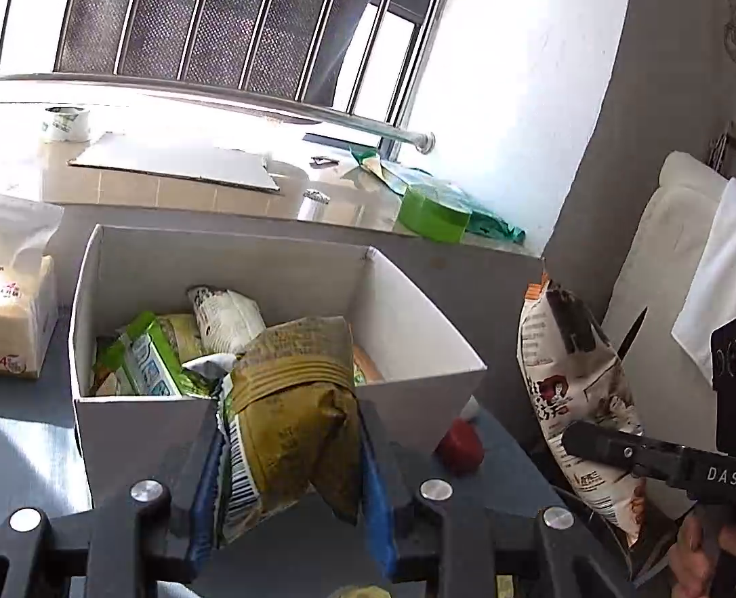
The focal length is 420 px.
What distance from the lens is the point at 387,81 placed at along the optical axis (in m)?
0.951

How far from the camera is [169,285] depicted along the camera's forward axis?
34.9cm

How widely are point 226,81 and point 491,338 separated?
2.405 ft

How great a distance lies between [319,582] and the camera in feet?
0.764

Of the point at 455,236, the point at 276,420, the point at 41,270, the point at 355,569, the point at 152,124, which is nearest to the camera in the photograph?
the point at 276,420

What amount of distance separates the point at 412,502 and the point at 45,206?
35.9 cm

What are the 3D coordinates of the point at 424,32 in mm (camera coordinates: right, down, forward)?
(173, -669, 899)

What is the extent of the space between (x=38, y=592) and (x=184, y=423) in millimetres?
146

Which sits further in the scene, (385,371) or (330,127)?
(330,127)

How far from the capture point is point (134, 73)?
610 millimetres

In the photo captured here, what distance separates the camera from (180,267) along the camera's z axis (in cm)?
34.6

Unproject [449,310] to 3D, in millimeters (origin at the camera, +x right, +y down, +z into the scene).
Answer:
(136, 18, 684)

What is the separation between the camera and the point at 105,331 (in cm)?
33.0

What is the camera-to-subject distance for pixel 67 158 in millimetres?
408

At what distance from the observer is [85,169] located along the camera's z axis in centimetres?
39.6

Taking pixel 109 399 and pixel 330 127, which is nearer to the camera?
pixel 109 399

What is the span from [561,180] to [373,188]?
0.361 m

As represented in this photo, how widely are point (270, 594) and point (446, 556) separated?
214mm

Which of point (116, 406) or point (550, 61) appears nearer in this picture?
point (116, 406)

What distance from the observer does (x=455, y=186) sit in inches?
36.90

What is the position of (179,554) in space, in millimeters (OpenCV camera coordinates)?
(-34, 50, 64)

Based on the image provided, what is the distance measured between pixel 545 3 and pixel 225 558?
3.403 ft

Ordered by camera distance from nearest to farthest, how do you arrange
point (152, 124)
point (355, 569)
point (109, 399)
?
point (109, 399)
point (355, 569)
point (152, 124)
